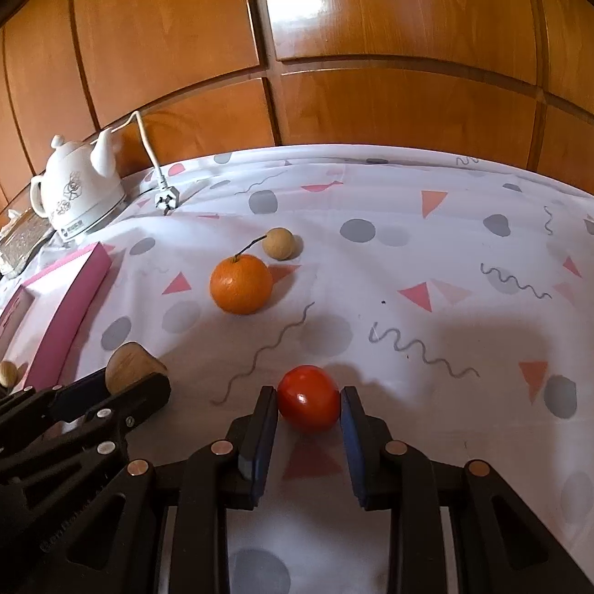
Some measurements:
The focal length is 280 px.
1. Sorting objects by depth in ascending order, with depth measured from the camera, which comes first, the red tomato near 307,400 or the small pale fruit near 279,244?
The red tomato.
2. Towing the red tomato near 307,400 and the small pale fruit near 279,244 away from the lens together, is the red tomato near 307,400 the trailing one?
Yes.
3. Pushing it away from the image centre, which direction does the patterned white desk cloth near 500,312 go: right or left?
Right.
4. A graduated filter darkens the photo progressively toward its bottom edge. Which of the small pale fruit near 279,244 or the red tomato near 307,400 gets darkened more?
The red tomato.
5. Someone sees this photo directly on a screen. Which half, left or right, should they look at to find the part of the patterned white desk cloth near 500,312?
Right.
